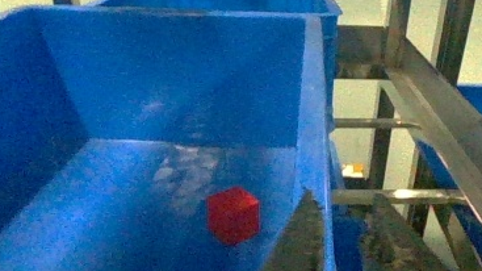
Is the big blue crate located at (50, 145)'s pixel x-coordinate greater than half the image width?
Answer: no
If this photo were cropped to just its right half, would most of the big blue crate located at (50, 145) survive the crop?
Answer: no
